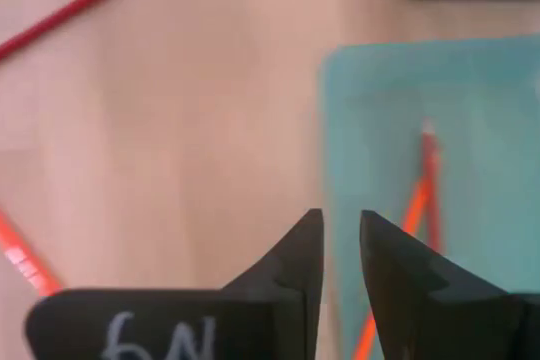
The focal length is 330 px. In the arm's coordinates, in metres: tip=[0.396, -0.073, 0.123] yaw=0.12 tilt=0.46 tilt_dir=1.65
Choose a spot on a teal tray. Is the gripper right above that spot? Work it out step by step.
Teal tray: at (491, 150)
Going straight down, the gripper lands at: (320, 220)
Offset right in the image ~ 0.131 m
Offset up in the image ~ 0.054 m
Image right, in the arm's axes = (cos(yaw), sin(yaw)) = (cos(0.12), sin(0.12)) = (0.993, 0.120)
Image up, in the arm's axes = (-sin(yaw), cos(yaw)) = (-0.120, 0.993)
Move = offset right * image right + offset up * image up = 0.131 * (0.993, 0.120) + 0.054 * (-0.120, 0.993) = (0.124, 0.069) m
New position = tip + move = (0.396, -0.073) + (0.124, 0.069) = (0.520, -0.004) m
Length of the move = sqrt(0.124**2 + 0.069**2) = 0.142 m
Lined up (within 0.02 m)? 0.142 >= 0.02, so no
